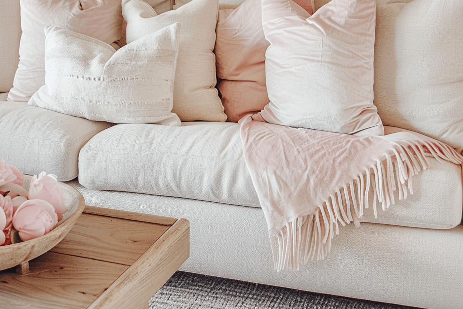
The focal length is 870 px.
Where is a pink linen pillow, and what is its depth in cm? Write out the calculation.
Location: (321, 62)
Opposite edges: (320, 8), (326, 130)
Size in the image = sqrt((326 - 320)^2 + (130 - 8)^2) = 122 px
Physical size: about 42.8 cm
Distance = focal length * physical size / size in the image = 870 * 42.8 / 122 = 305.2 cm
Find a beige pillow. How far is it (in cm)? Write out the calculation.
Location: (110, 77)
Opposite edges: (46, 75), (173, 79)
Size in the image = sqrt((173 - 46)^2 + (79 - 75)^2) = 127 px
Physical size: about 46.3 cm
Distance = focal length * physical size / size in the image = 870 * 46.3 / 127 = 317.2 cm
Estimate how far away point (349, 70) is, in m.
3.008
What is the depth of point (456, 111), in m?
2.970
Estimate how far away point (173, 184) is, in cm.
290.8
